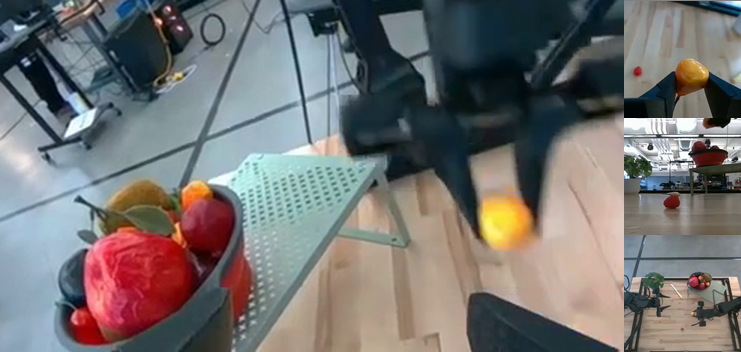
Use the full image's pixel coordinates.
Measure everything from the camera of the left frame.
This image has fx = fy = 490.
Input: State the lateral offset of the orange berry at pixel (506, 221) with respect to the gripper tips. Roughly is fine. Reply in plain English.
Output: Just about 0.11 m to the right.
Input: How much does the wrist need to advance for the fingertips to be even with the green stand at pixel (303, 229)? Roughly is fine. Reply in plain English.
Output: It's 0.38 m.
Input: How far does the hand have to reach forward to get level with the orange berry at pixel (506, 221)? Roughly is fine. Reply in plain English.
Output: Around 0.17 m forward.
Input: The green stand at pixel (303, 229) - right of the hand or not?
Output: No
